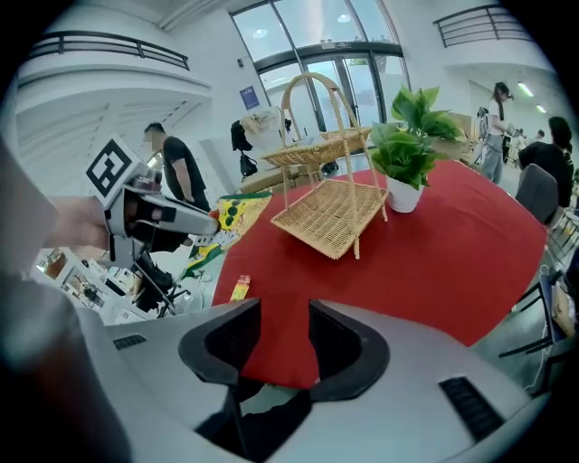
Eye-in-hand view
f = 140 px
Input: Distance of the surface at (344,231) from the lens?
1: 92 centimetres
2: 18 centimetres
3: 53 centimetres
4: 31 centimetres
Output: 4
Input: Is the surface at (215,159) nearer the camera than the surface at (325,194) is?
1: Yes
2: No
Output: 2
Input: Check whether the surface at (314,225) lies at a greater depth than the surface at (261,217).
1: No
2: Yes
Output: 1
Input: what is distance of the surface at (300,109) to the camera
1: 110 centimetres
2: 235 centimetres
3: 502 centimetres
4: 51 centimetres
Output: 2
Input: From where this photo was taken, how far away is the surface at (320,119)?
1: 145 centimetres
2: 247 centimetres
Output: 2
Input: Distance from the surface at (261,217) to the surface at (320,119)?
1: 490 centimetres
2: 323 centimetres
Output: 2
